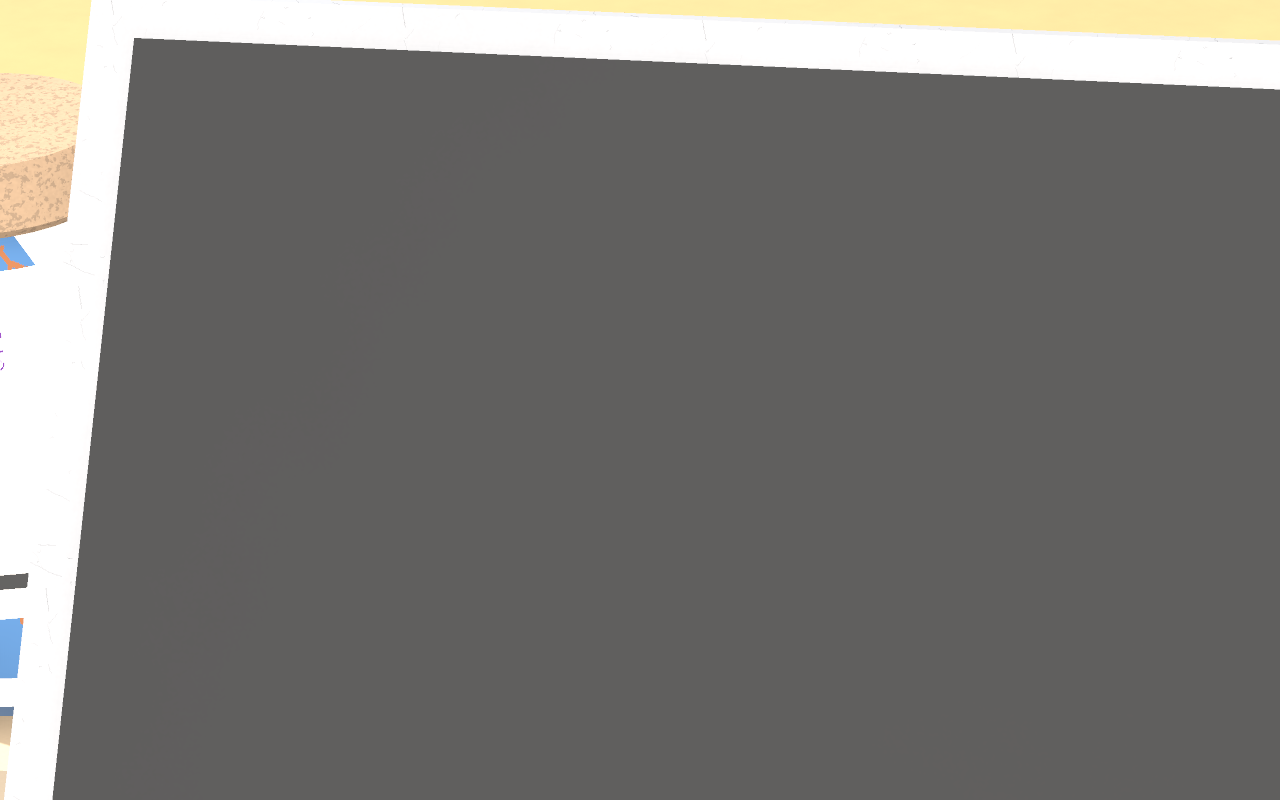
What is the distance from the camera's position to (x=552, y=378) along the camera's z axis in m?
0.537

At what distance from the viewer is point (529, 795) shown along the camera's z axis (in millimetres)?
527

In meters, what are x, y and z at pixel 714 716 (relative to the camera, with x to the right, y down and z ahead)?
(0.013, 0.054, 0.524)

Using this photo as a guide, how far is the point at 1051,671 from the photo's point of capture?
20.35 inches

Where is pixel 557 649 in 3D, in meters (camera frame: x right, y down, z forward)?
(-0.014, 0.043, 0.530)

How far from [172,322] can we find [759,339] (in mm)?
106

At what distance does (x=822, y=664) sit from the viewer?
523mm

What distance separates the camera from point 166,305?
0.549 m

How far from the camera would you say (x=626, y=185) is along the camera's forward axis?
54.0 cm

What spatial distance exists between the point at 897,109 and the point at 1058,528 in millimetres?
78

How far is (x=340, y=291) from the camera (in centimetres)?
54.4

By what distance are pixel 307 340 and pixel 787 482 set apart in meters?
0.089

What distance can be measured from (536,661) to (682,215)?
82 mm

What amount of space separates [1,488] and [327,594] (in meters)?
0.112

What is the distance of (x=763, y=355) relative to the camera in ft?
1.745

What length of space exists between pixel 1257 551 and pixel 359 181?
17.0 cm

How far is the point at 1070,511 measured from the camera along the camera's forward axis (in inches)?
20.49

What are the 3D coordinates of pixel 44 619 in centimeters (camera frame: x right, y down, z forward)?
(-10.6, 3.9, 54.4)
